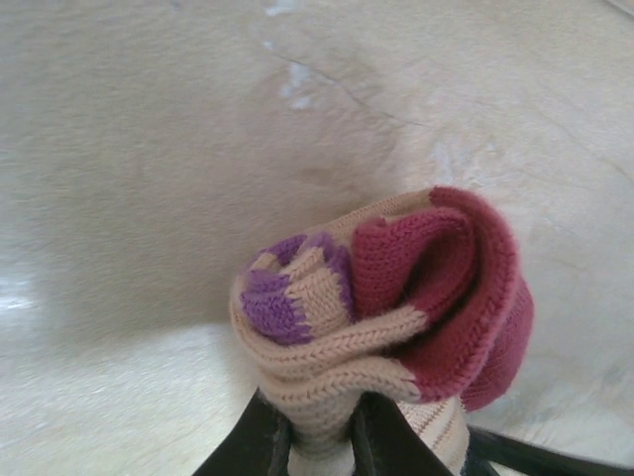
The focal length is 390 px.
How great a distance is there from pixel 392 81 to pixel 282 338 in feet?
0.24

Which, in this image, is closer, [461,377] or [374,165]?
[461,377]

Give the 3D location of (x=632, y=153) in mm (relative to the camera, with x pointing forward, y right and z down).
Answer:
(160, 134, -35)

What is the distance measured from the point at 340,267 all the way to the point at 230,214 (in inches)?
1.36

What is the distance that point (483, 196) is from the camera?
0.437 ft

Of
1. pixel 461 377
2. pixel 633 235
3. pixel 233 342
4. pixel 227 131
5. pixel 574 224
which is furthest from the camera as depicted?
pixel 633 235

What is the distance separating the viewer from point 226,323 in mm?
108

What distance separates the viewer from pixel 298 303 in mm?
74

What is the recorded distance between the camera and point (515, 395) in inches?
7.36

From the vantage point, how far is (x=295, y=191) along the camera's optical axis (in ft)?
0.34

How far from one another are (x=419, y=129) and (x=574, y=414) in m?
0.21

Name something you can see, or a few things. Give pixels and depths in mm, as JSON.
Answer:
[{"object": "bench", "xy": [149, 149], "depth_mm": 86}]

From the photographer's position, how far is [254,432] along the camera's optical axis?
6.1 cm

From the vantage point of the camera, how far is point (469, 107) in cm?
11.8

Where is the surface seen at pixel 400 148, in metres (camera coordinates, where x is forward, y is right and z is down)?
(0.113, 0.026, -0.025)

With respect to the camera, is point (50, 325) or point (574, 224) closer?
point (50, 325)

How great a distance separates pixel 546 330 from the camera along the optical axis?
0.587 ft
